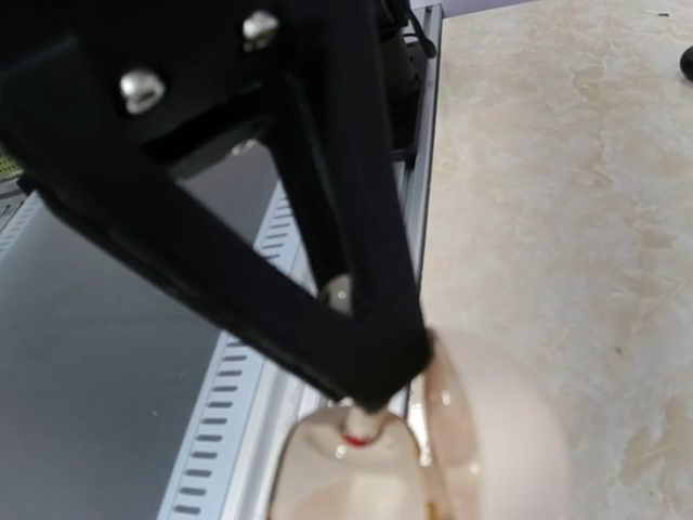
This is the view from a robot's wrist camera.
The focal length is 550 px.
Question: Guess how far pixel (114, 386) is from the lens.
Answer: The camera is 14.1 inches from pixel (114, 386).

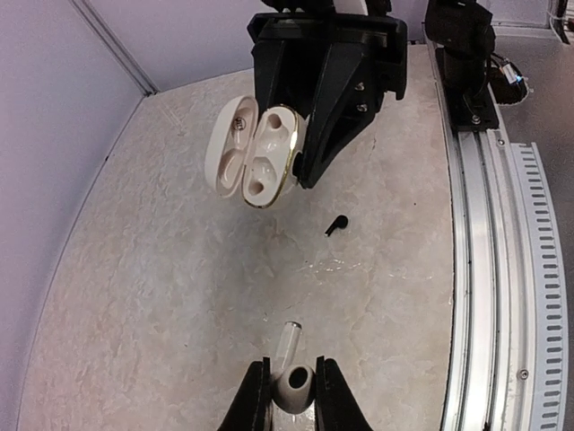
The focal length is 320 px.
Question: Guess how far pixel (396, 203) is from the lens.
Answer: The camera is 14.0 inches from pixel (396, 203).

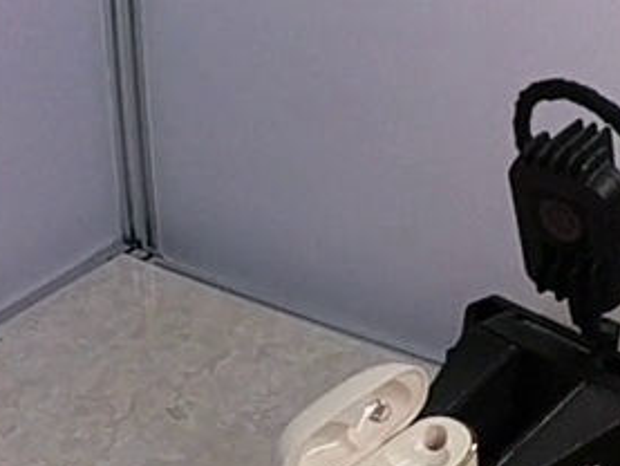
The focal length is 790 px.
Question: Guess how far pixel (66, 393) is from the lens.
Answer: The camera is 26.5 inches from pixel (66, 393).

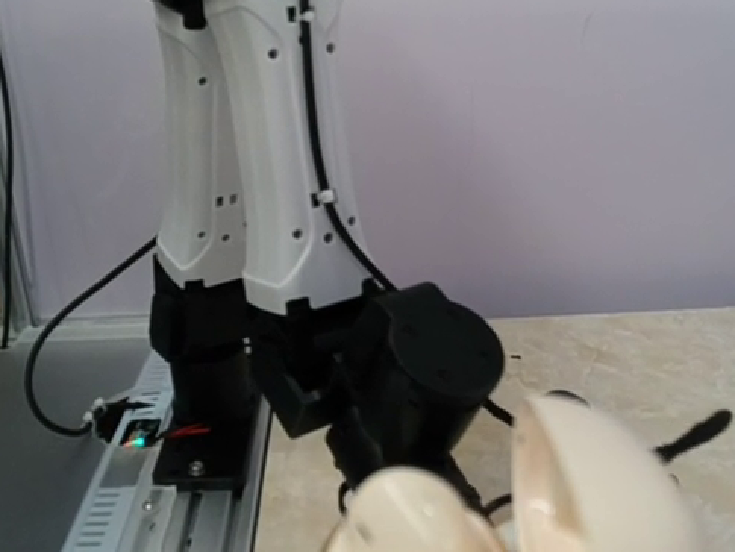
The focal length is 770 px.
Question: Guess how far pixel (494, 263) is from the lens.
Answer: The camera is 32.9 inches from pixel (494, 263).

